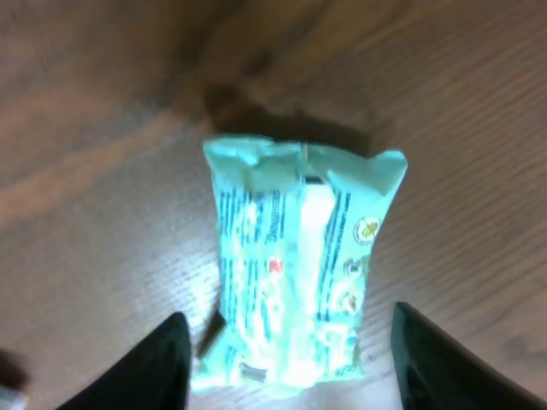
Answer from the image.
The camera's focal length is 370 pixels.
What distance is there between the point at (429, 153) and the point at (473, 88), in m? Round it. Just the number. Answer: 0.03
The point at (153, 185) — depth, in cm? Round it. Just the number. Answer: 16
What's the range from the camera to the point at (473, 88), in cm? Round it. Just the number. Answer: 17
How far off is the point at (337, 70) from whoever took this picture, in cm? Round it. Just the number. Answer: 16
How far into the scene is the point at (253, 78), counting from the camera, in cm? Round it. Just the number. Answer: 16
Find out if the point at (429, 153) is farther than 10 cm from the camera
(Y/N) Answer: Y
